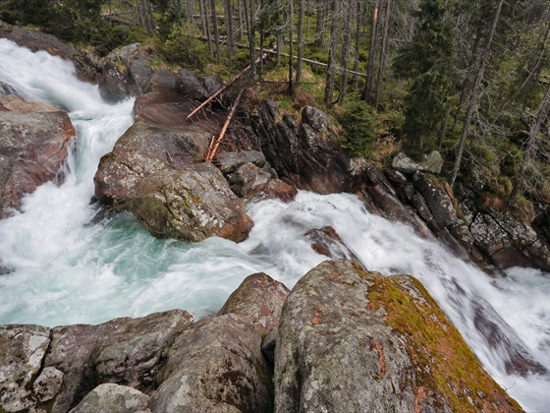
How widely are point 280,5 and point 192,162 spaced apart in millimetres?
10377

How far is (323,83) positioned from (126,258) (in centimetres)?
1541

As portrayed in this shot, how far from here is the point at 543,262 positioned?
596 inches

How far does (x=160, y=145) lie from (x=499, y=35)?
658 inches

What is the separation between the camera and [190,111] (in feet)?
55.2

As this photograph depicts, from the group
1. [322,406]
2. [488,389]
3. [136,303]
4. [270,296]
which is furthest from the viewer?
[136,303]

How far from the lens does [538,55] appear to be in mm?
16304

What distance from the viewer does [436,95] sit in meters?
14.5

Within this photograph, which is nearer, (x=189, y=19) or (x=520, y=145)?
(x=520, y=145)

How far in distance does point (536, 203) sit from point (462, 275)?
6.08 meters

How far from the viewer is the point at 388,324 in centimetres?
386

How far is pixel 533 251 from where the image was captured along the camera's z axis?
50.0 ft

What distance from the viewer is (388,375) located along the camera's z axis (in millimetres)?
3242

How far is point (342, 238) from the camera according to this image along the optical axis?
1251 centimetres

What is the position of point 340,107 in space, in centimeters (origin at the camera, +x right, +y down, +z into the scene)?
(369, -560, 1804)

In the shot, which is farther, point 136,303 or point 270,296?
point 136,303

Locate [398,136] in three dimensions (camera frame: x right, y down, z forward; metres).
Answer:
(6.52, -3.73, 16.95)

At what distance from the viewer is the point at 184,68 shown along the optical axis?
20262 millimetres

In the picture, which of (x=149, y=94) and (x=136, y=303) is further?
(x=149, y=94)

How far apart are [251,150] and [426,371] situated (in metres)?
13.2

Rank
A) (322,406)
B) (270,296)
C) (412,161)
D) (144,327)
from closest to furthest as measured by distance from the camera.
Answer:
(322,406), (144,327), (270,296), (412,161)

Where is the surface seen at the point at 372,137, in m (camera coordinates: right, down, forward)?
(4.89, -3.48, 16.00)

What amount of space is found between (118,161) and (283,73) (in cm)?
1101
